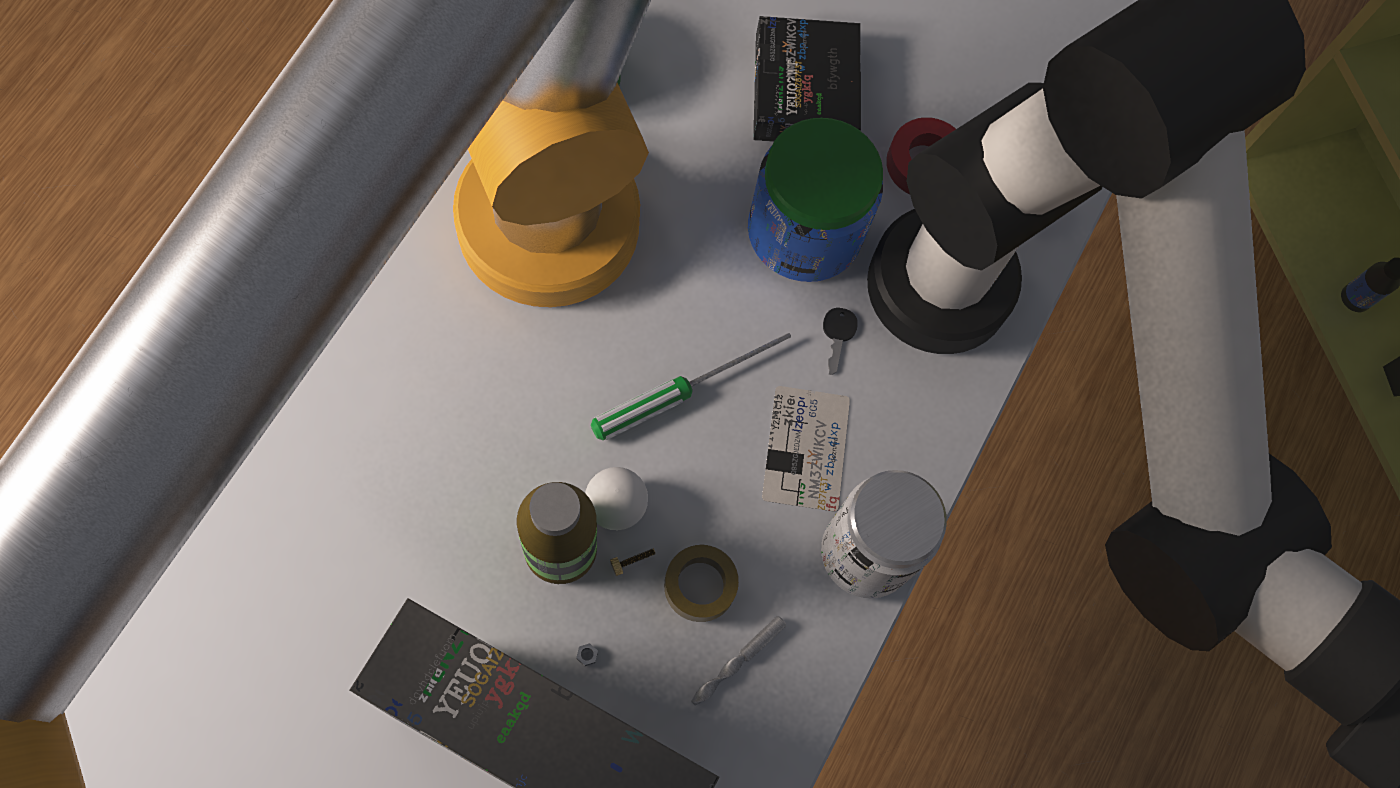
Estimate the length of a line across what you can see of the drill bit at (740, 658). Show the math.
Physical span ≈ 8.1 cm
Edge pixels: (693, 703), (782, 620)
Span in pixels = sqrt((782 - 693)^2 + (703 - 620)^2) = 122 px
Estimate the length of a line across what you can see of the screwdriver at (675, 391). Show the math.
Physical span ≈ 16.0 cm
Edge pixels: (593, 432), (790, 335)
Span in pixels = sqrt((790 - 593)^2 + (432 - 335)^2) = 220 px
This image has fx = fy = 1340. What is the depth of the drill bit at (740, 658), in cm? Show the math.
Depth = focal length * physical span / span in pixels = 1340 * 8.1 / 122 = 89.0 cm
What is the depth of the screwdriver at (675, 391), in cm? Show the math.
Depth = focal length * physical span / span in pixels = 1340 * 16.0 / 220 = 97.5 cm
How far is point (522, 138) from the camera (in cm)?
77.2
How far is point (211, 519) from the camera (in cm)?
90.4
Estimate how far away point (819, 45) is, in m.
1.025
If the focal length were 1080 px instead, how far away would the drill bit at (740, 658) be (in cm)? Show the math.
Depth = focal length * physical span / span in pixels = 1080 * 8.1 / 122 = 71.7 cm
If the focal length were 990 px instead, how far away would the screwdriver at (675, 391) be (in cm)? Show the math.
Depth = focal length * physical span / span in pixels = 990 * 16.0 / 220 = 72.0 cm
